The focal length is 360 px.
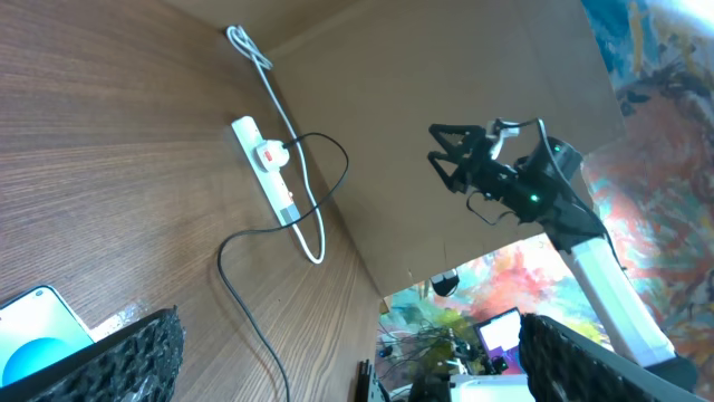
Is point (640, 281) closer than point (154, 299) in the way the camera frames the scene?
No

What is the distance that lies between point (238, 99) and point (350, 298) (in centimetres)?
48.4

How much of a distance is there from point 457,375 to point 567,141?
0.694m

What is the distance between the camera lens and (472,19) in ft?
2.948

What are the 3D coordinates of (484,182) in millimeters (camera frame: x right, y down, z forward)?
(205, -32, 585)

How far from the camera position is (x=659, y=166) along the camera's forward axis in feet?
8.190

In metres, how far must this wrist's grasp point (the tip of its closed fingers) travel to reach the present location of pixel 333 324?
0.602

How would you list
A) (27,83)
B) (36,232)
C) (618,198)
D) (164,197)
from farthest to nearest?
(618,198)
(164,197)
(27,83)
(36,232)

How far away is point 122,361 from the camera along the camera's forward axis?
7.3 centimetres

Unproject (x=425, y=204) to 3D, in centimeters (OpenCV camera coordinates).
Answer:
(19.2, 0.8, 102.7)

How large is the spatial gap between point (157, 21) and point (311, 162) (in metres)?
0.520

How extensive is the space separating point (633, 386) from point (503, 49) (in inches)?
39.30

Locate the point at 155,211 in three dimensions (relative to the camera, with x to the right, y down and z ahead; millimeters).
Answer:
(-206, 10, 366)

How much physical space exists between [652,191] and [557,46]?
90.06 inches

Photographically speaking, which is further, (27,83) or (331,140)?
(331,140)

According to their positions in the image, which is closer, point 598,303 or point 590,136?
point 598,303

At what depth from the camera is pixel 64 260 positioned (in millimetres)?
261

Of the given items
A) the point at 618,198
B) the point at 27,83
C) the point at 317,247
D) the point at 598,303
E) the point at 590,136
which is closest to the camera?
the point at 27,83

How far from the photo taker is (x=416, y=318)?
2.806m

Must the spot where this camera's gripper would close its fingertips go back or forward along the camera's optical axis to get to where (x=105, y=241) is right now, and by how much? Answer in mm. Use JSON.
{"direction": "forward", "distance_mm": 203}

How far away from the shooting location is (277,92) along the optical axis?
3.134ft

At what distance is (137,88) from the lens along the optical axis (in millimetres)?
422

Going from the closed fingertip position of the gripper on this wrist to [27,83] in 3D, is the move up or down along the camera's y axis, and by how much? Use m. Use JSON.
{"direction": "up", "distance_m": 0.131}

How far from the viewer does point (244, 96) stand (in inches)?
28.79

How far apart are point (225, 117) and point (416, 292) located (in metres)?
2.408

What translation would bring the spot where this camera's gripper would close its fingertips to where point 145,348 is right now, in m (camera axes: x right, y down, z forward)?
(-0.046, -0.001, -0.015)

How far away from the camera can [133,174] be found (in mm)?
358
